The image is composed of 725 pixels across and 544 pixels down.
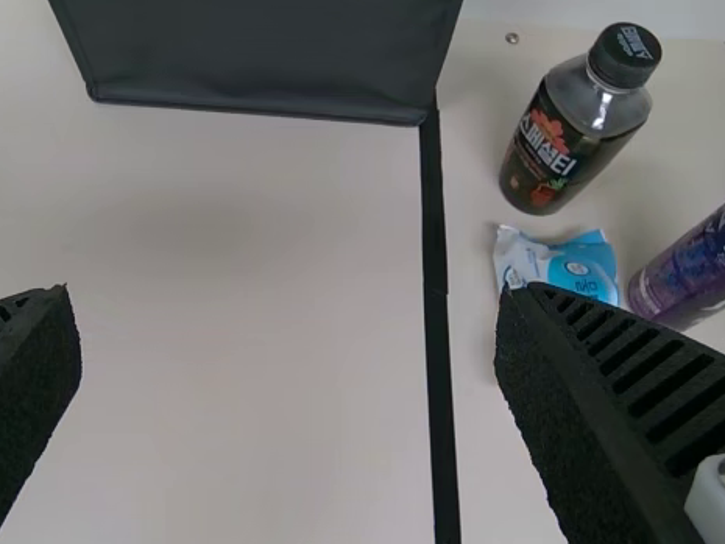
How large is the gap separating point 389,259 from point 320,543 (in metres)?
0.211

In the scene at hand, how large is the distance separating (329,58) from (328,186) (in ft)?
0.332

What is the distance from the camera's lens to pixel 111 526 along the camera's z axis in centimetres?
38.5

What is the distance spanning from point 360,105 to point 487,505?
1.085ft

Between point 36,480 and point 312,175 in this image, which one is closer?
point 36,480

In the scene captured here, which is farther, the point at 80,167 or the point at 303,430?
the point at 80,167

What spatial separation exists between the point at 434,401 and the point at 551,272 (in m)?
0.123

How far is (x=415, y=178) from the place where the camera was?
520 millimetres

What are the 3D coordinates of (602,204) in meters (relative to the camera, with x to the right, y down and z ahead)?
(0.205, -0.058, 0.532)

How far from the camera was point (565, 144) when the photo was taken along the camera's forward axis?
43.2cm

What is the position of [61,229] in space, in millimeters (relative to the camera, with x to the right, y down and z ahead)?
(-234, -33, 464)

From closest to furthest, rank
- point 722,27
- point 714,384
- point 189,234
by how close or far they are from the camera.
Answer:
1. point 714,384
2. point 189,234
3. point 722,27

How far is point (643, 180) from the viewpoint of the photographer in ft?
1.799

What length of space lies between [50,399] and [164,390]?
34.2cm

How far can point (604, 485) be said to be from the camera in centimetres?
7.4

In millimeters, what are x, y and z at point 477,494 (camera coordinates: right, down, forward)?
(78, 151, 421)

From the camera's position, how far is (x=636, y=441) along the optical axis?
0.243 ft

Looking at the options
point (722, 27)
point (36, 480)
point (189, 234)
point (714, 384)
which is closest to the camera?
point (714, 384)

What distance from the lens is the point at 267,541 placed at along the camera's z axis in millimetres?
393

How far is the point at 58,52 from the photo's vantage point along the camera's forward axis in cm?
53.2

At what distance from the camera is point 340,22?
0.444 m

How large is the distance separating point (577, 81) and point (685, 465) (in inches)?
15.08
